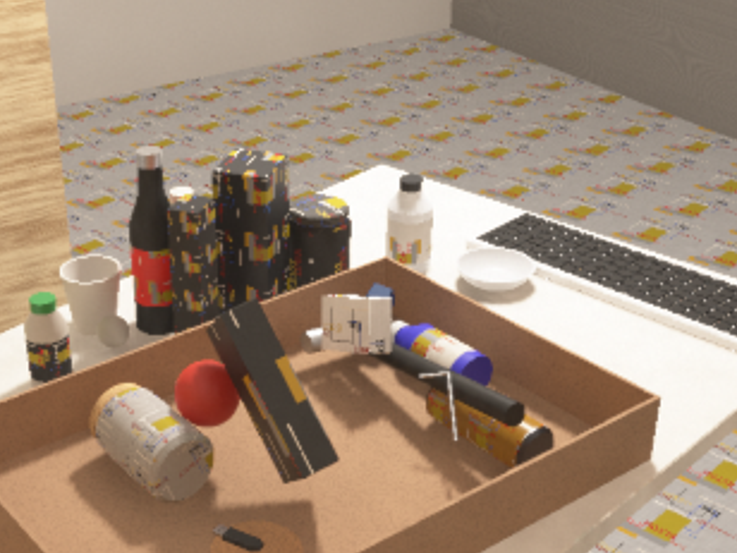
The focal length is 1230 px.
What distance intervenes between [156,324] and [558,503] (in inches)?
21.14

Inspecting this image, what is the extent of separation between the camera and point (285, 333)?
145.7cm

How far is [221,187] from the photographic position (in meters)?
1.455

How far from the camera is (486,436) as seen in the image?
4.139 feet

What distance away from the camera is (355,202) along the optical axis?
6.079ft

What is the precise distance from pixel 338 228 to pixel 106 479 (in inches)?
18.43

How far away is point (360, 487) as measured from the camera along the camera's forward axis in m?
1.233

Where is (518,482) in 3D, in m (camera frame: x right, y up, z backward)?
(0.134, -0.188, -1.155)

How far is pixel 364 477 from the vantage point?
1.247 metres

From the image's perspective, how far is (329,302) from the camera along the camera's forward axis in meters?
1.388

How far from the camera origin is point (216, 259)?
1.448m

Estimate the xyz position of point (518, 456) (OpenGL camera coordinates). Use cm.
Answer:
(14.3, -17.6, -123.6)

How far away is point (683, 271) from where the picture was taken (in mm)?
1639

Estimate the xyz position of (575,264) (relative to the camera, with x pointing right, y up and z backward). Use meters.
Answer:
(0.261, 0.015, -1.645)
